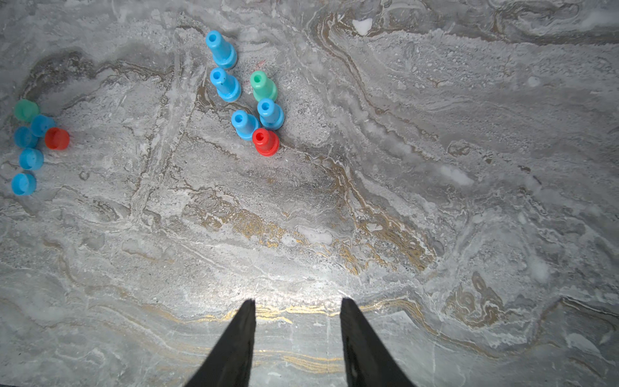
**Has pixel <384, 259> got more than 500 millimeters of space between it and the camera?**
no

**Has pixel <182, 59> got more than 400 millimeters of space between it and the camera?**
no

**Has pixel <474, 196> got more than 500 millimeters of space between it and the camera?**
no

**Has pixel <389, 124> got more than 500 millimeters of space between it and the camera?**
no

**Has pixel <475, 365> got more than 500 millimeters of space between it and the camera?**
no

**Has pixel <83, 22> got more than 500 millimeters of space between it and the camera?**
no

